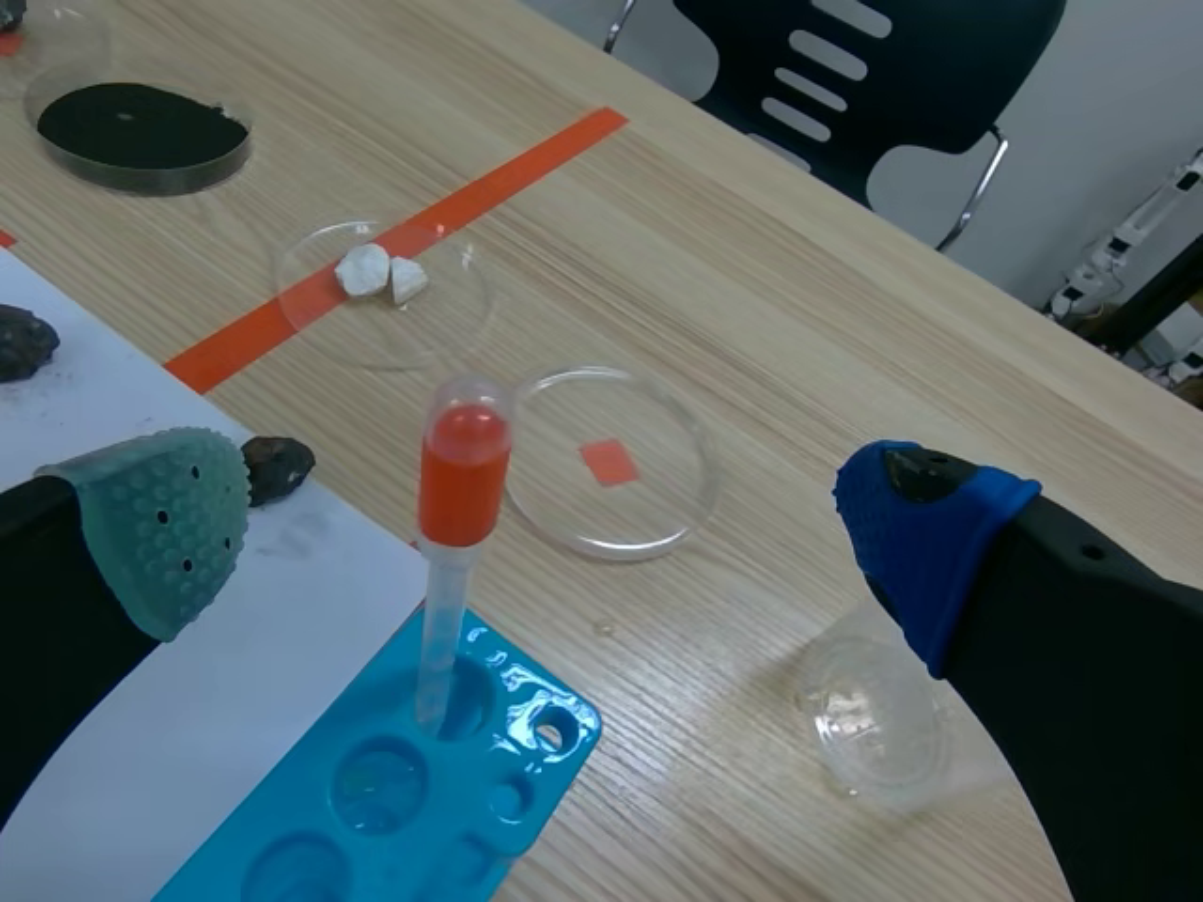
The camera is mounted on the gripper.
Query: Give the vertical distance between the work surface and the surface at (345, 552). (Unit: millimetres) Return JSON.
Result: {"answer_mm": 0}
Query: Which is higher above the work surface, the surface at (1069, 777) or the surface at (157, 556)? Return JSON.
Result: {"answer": "surface at (1069, 777)"}
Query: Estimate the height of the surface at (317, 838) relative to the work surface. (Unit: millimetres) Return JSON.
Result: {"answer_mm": 72}
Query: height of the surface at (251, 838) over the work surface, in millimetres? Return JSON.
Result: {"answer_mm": 72}
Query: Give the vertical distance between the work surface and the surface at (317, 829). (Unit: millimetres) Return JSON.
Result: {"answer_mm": 73}
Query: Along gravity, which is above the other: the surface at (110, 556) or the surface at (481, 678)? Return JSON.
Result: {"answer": "surface at (110, 556)"}
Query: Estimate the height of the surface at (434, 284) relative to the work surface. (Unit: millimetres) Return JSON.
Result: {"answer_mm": 0}
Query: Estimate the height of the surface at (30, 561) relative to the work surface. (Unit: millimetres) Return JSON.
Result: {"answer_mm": 156}
